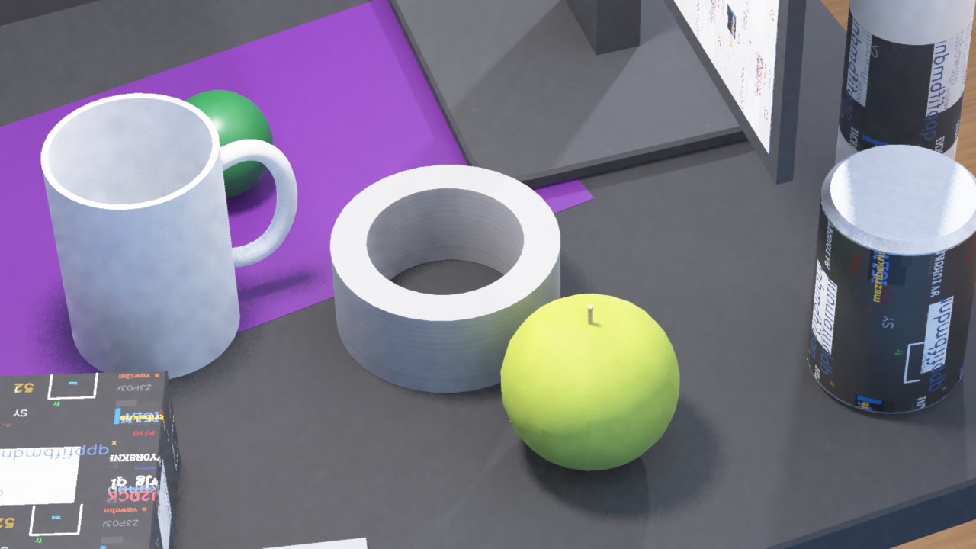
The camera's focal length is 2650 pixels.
Estimate the camera's range to the mug at column 158, row 250. Use cm. Just the number. 122
What's the camera depth reading for the can at column 893, row 278 in cm? Just the number. 119
Estimate how far the mug at column 158, row 250 lies from the can at column 893, row 278 in the physical scene. Use cm. Just the number. 33
So which is further, the surface at column 142, row 59 or the surface at column 853, row 499? surface at column 142, row 59
Does the gap between the lens and the surface at column 557, row 372 exceed 50 cm? yes
How much distance separates the camera from the surface at column 797, row 396 in cm? Just the number. 126
